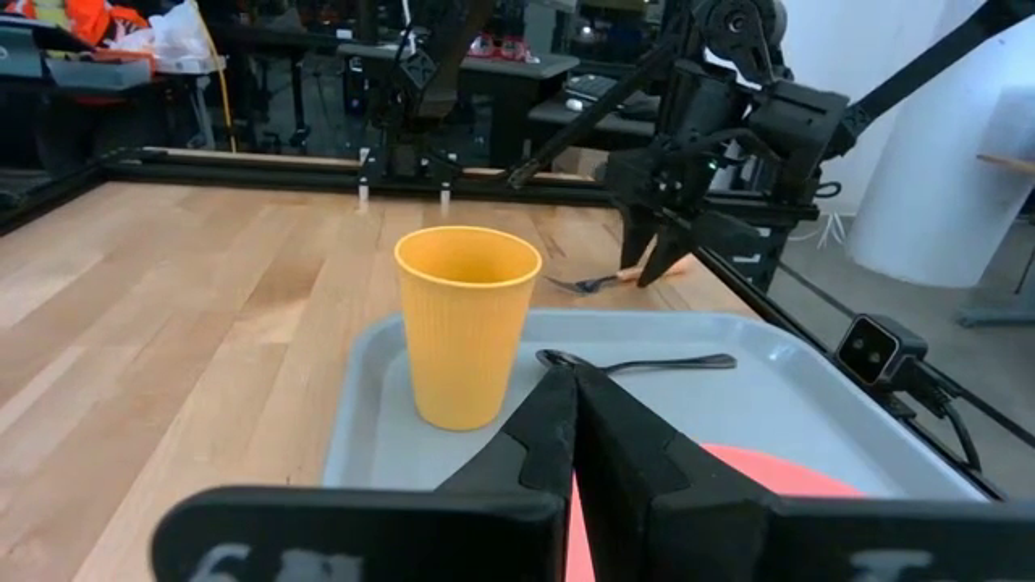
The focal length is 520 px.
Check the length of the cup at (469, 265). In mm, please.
The physical length of the cup at (469, 265) comes to roughly 124 mm.
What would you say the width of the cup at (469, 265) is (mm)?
The breadth of the cup at (469, 265) is about 66 mm.
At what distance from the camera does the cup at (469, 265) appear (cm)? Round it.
The estimated depth of the cup at (469, 265) from the camera is 33 cm.
